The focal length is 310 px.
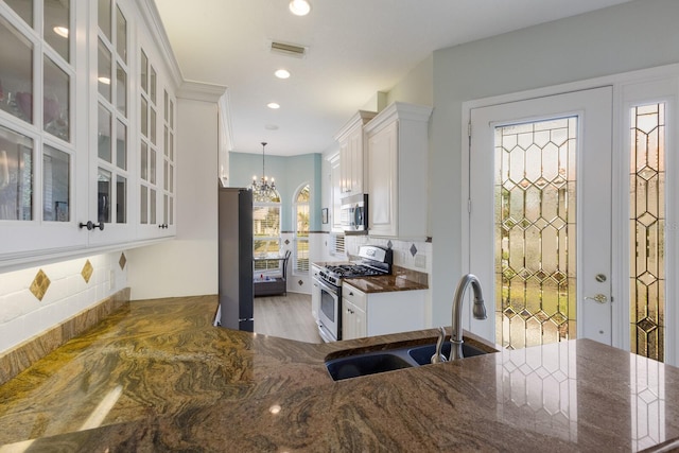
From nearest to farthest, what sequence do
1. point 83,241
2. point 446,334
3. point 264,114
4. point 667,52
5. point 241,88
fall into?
point 83,241 → point 446,334 → point 667,52 → point 241,88 → point 264,114

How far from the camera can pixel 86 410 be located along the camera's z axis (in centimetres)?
87

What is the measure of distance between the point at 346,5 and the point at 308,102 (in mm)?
1676

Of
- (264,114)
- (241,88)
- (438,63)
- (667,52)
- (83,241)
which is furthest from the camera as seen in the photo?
(264,114)

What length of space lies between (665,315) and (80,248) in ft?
9.40

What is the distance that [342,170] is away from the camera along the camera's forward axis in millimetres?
3816

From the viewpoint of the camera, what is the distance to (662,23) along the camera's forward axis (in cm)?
183

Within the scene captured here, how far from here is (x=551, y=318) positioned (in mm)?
2141

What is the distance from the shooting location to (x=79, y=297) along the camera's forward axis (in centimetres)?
148

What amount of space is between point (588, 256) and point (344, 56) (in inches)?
93.7

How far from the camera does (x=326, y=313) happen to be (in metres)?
3.50

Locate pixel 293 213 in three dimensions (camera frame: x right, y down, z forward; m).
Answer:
(-0.95, -0.26, 6.38)

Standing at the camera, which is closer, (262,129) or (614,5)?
(614,5)

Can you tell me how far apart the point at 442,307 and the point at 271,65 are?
8.50ft

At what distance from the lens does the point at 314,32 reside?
7.64ft

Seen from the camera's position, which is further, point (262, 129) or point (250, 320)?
point (262, 129)

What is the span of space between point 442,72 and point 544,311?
198cm

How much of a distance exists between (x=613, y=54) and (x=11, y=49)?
9.38 feet

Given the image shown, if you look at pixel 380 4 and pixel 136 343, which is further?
pixel 380 4

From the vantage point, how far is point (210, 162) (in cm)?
226

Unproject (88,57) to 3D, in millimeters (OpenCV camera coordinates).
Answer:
(-756, -508, 929)

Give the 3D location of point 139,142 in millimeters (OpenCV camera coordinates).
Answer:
(-899, -377, 1386)

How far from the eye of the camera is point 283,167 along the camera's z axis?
643 centimetres
